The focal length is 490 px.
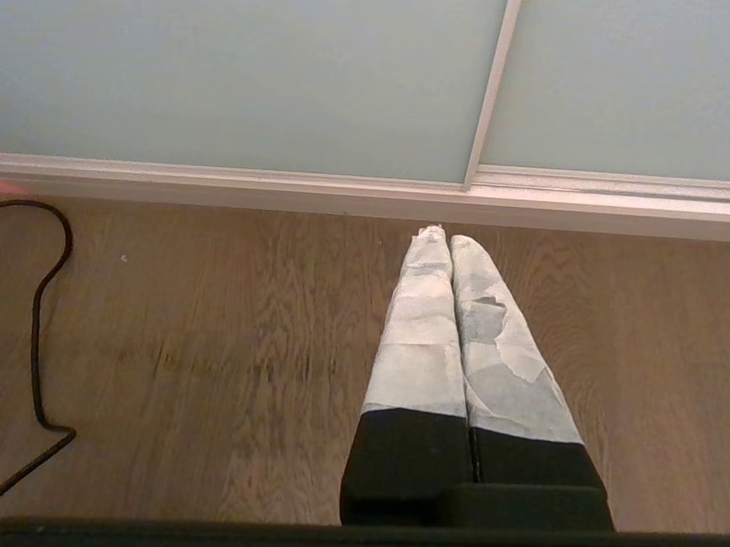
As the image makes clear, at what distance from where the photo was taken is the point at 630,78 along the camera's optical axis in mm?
545

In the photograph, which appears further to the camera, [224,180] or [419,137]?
[224,180]

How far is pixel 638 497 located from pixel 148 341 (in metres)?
0.742

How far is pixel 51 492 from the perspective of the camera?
66.8cm

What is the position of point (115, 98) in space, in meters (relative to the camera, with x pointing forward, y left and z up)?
(0.671, 0.327, 0.231)

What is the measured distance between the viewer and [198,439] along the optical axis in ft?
2.270

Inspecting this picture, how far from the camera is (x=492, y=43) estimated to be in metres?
0.526

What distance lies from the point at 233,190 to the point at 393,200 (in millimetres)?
260

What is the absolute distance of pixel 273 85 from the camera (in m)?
0.622

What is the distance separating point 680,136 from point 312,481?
674 mm

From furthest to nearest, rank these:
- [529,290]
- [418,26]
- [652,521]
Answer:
[529,290] → [652,521] → [418,26]

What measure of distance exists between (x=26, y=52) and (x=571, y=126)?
2.227 ft

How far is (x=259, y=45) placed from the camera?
569 millimetres

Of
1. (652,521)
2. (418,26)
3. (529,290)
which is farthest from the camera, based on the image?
(529,290)

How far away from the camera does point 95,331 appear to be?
0.764 m

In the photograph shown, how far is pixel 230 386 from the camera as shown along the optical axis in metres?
0.724

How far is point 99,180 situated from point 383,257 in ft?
1.568

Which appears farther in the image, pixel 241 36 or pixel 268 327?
pixel 268 327

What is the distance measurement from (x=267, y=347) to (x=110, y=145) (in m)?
0.389

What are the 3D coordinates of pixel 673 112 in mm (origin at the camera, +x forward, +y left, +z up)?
(584, -386, 202)

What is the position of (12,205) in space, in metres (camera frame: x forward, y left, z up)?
(0.863, 0.589, 0.114)

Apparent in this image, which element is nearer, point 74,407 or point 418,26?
point 418,26

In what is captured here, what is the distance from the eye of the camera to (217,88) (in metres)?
0.636
